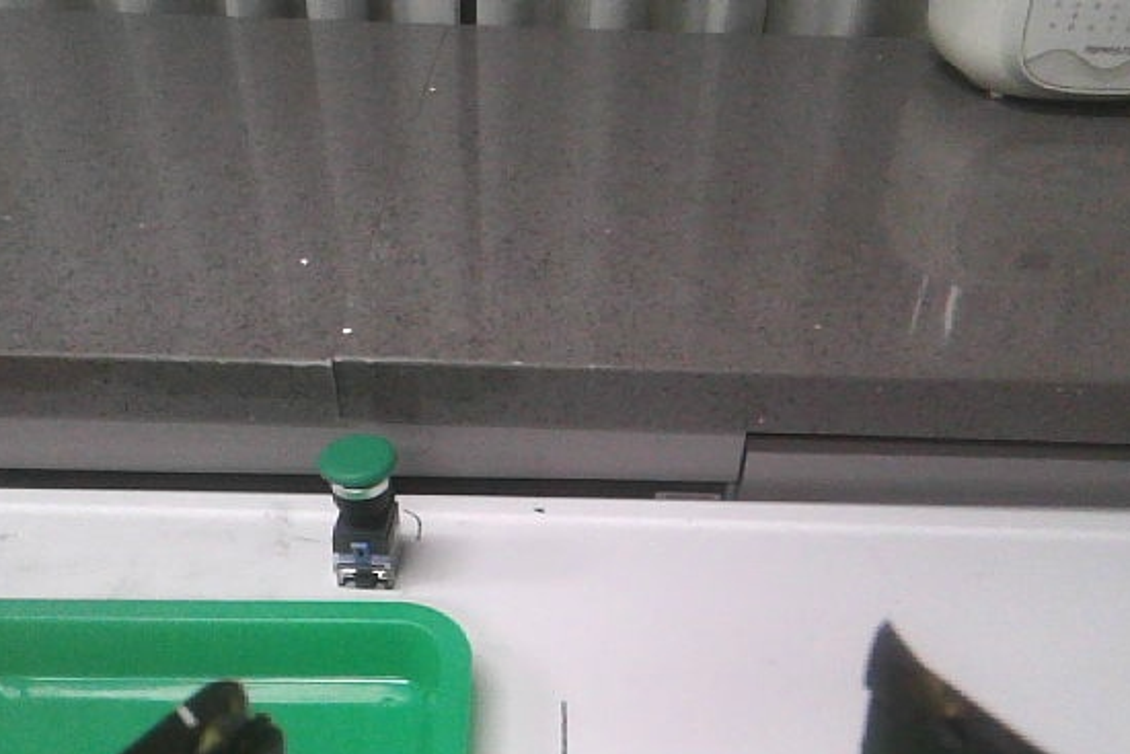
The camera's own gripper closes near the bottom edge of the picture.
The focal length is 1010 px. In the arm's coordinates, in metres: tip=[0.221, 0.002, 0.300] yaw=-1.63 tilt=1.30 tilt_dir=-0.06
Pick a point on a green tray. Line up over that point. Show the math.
Green tray: at (19, 693)
Going straight down, the gripper lands: below the picture
Error right in the picture ≈ -0.252 m
Error up in the picture ≈ 0.243 m
Picture right, in the arm's axes = (cos(yaw), sin(yaw)) = (cos(-1.63), sin(-1.63)) = (-0.059, -0.998)
Picture up, in the arm's axes = (-sin(yaw), cos(yaw)) = (0.998, -0.059)
Move = error right · picture right + error up · picture up = -0.252 · (-0.059, -0.998) + 0.243 · (0.998, -0.059) = (0.257, 0.237) m
New position = tip + move = (0.221, 0.002) + (0.257, 0.237) = (0.478, 0.239) m
Distance to move = √(0.257² + 0.237²) = 0.350 m
Already lined up (within 0.02 m)? 0.350 ≥ 0.02, so no
